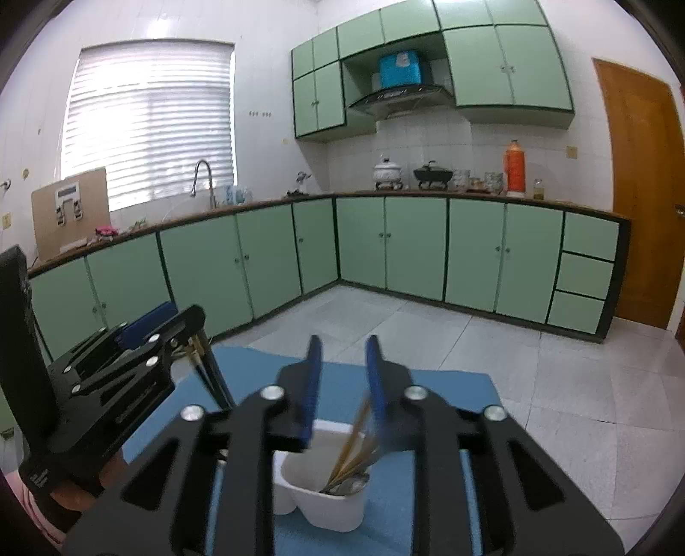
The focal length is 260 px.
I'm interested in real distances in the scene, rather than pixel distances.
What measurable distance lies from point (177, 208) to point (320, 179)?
1493mm

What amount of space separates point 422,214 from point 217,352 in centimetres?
146.2

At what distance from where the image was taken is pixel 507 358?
3.704 ft

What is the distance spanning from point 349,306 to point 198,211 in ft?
4.382

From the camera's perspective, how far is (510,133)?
1.426m

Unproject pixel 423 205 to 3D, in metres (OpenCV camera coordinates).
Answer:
(0.504, -0.475, 1.588)

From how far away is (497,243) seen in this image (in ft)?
4.407

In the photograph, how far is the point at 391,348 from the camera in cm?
136.5

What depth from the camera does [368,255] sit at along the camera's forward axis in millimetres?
2011

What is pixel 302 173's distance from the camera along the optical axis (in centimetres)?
228.7

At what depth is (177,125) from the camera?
141.0 cm

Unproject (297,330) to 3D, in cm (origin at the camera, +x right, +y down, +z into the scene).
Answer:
(-29.1, 31.9, 160.6)

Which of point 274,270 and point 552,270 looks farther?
point 274,270

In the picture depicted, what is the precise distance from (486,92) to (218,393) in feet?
5.974

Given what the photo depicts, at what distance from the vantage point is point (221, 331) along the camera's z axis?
1490 millimetres

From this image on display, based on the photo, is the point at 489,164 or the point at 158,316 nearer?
the point at 158,316

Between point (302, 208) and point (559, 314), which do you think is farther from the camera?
point (302, 208)

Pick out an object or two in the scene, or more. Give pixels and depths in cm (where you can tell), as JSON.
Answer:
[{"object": "white utensil holder", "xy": [326, 492]}, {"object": "blue mat", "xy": [462, 388], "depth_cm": 38.9}]
